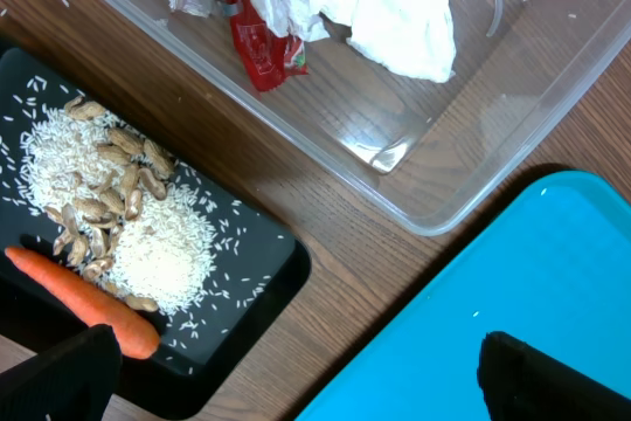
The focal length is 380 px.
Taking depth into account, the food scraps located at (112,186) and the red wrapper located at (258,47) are 15 centimetres apart.
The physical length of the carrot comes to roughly 13 centimetres.
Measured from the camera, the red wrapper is 23 centimetres away.
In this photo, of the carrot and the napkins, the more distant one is the carrot.
